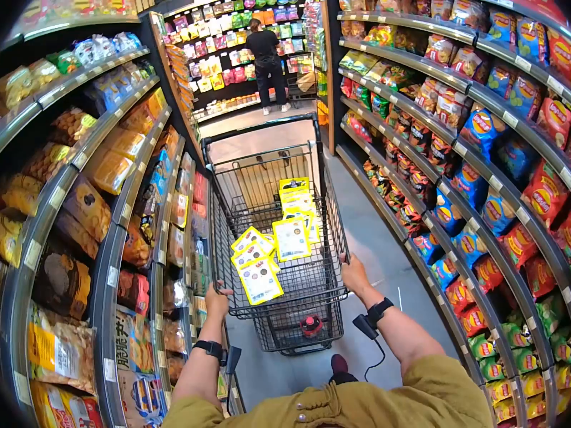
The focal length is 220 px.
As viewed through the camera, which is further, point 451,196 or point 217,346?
point 451,196

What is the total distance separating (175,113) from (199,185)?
27.42 inches

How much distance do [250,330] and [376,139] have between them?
6.238 feet

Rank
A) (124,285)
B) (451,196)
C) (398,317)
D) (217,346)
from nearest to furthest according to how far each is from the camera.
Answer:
(398,317)
(217,346)
(124,285)
(451,196)

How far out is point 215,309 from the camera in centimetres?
47.0

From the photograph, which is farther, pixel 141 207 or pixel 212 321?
pixel 141 207

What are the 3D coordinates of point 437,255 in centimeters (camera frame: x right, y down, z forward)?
(98.2, 27.1, 115.4)

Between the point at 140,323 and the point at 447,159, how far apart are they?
1.564 metres

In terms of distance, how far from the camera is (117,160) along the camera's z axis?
812mm

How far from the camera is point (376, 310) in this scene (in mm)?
405

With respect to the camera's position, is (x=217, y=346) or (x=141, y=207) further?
(x=141, y=207)

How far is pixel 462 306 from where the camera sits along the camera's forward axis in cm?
85.1

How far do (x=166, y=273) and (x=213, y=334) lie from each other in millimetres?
843

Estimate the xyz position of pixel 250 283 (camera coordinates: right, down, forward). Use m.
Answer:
(-0.122, 0.238, 0.718)

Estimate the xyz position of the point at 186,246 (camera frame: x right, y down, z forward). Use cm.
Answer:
(-61.8, 20.2, 126.5)

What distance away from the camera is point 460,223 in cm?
87.5

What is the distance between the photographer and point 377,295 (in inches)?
16.97

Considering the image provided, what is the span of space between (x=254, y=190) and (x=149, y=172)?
2.729 feet

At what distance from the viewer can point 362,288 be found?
45.2 centimetres

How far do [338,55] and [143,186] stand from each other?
1.750 meters

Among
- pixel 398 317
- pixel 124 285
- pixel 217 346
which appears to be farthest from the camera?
pixel 124 285

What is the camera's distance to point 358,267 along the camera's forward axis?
1.658ft

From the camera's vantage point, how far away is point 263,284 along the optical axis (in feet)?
2.332
